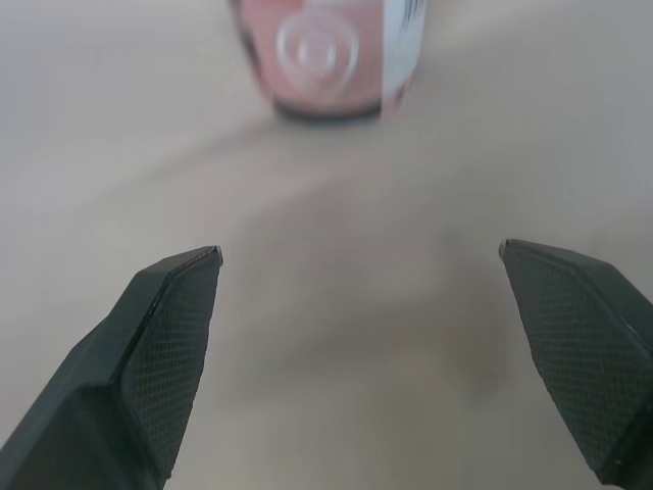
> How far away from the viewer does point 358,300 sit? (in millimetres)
~119mm
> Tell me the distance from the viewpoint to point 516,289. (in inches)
~3.8in
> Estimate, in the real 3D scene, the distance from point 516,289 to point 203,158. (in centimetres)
~11.3cm
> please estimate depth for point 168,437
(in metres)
~0.069m
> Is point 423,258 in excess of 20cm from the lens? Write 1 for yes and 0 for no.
0
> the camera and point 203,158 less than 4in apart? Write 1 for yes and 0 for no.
0
